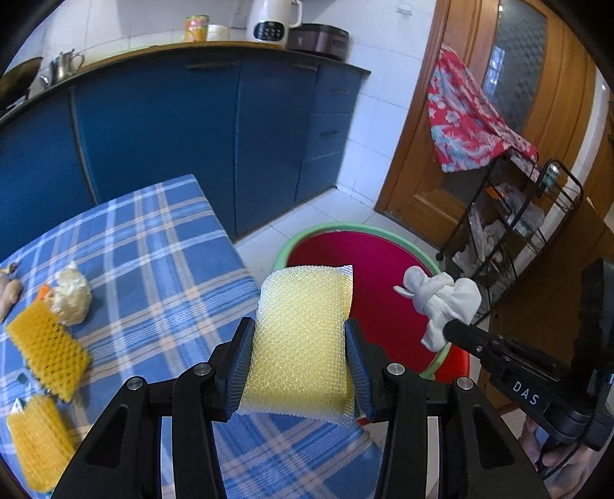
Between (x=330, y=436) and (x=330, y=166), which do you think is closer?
(x=330, y=436)

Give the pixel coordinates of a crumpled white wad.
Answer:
[70,293]

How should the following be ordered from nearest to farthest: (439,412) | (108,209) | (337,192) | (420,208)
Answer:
(439,412)
(108,209)
(420,208)
(337,192)

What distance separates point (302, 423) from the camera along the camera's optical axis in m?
0.146

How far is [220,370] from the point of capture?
0.076 m

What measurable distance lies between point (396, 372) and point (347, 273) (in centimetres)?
7.5

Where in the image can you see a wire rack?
(518, 230)

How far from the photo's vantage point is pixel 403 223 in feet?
4.225

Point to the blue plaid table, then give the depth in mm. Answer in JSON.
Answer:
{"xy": [153, 245], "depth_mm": 238}

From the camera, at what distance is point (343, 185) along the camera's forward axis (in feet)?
4.657

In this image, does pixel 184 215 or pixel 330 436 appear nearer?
pixel 330 436

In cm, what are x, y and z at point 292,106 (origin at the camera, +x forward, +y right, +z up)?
(75.4, -3.6, 59.0)

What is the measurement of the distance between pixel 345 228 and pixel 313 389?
0.281m

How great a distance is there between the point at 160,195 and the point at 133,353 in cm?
24.5

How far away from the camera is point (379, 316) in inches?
16.78

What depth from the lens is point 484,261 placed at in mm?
648

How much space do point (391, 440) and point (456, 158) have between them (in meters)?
1.069

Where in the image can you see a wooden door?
(499,76)

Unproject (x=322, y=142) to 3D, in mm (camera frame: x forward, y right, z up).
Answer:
(1058, 105, 592)

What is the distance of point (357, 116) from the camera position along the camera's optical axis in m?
1.099

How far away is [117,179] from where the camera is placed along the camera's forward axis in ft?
1.409
